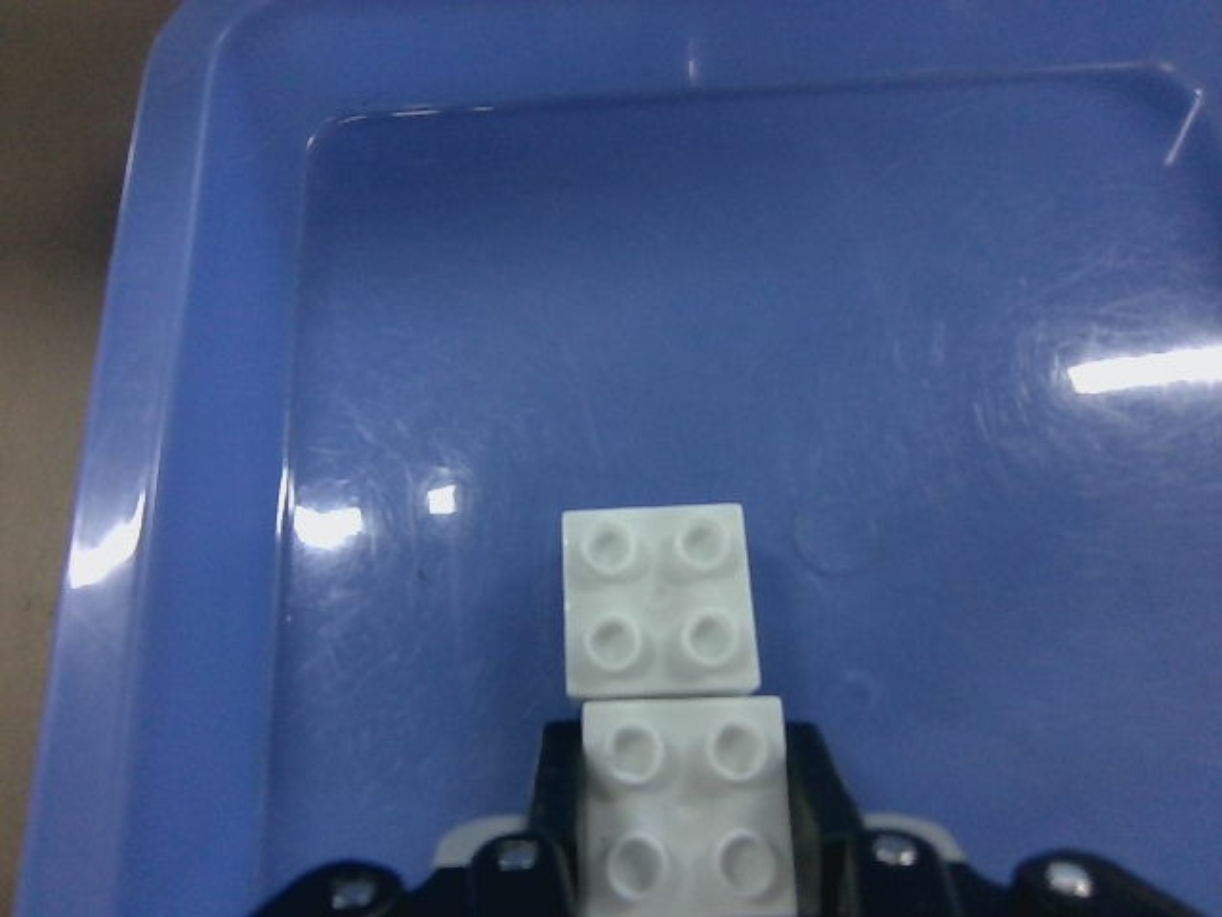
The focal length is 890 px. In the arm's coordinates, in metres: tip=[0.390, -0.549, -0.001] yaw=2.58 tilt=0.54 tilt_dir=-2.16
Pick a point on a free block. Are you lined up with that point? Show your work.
Free block: at (659, 598)
Going straight down, the gripper lands at: (680, 778)
Offset right in the image ≈ -0.004 m
Offset up in the image ≈ 0.028 m
Image right, in the arm's axes = (cos(yaw), sin(yaw)) = (cos(2.58), sin(2.58)) = (-0.846, 0.533)
Image up, in the arm's axes = (-sin(yaw), cos(yaw)) = (-0.533, -0.846)
Move = offset right * image right + offset up * image up = -0.004 * (-0.846, 0.533) + 0.028 * (-0.533, -0.846) = (-0.012, -0.026) m
Goal = tip + move = (0.390, -0.549) + (-0.012, -0.026) = (0.378, -0.575) m
Distance to move = sqrt((-0.012)^2 + (-0.026)^2) = 0.029 m
Lined up (within 0.02 m)? 0.029 >= 0.02, so no
